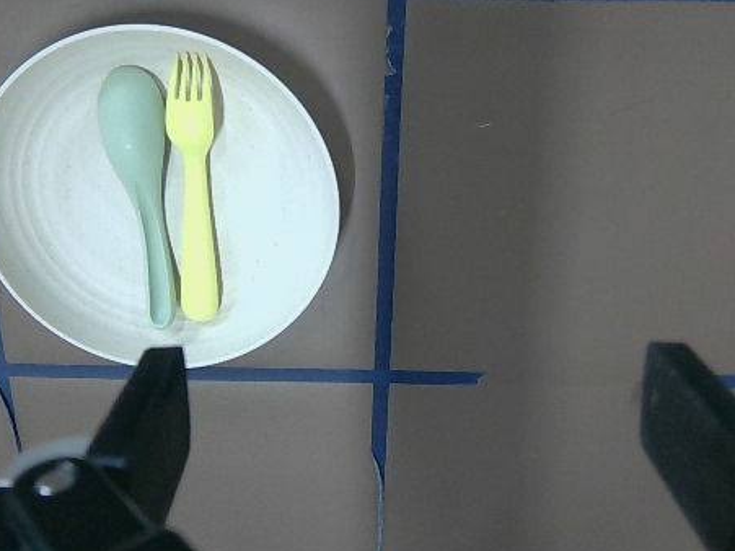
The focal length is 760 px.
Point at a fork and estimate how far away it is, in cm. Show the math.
Pixel: (191, 108)
Edge pixels: (188, 54), (196, 319)
Span in pixels = sqrt((196 - 188)^2 + (319 - 54)^2) = 265 px
Actual span: about 15.4 cm
Depth = focal length * actual span / span in pixels = 760 * 15.4 / 265 = 44.2 cm
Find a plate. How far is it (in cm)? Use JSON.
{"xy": [54, 217], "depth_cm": 44.0}
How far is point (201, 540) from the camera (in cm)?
51.9
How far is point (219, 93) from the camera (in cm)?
41.6
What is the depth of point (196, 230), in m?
0.43
